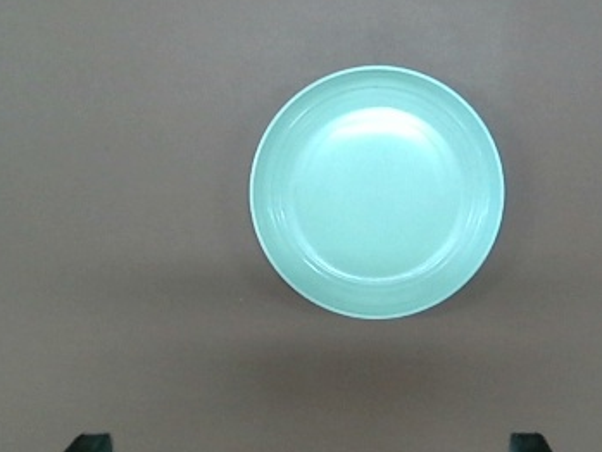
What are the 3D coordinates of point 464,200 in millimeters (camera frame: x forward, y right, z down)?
(526, 131, -20)

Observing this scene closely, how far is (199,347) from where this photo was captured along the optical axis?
0.57 meters

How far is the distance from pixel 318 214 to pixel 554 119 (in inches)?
8.09

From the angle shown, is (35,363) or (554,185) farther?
(35,363)

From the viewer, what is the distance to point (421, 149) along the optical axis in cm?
52.8

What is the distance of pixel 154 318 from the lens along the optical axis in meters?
0.57

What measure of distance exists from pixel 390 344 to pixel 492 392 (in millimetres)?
94

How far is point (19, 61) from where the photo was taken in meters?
0.56

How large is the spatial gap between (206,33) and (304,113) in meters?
0.10

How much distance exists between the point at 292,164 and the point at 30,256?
0.769 ft

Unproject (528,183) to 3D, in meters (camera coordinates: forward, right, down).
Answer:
(0.529, 0.185, -0.034)

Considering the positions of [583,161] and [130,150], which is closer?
[583,161]

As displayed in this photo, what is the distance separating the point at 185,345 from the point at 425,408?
0.680 feet

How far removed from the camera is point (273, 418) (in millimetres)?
574

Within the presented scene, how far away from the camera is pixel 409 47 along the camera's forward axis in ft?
1.72

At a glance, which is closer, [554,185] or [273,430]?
[554,185]

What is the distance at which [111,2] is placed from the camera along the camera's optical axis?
544 mm

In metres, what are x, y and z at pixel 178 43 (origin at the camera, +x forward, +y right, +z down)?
(0.543, -0.098, -0.147)

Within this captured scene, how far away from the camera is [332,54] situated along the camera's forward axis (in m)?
0.53

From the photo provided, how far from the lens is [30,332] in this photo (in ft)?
1.92

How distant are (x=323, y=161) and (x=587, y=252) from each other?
228 mm
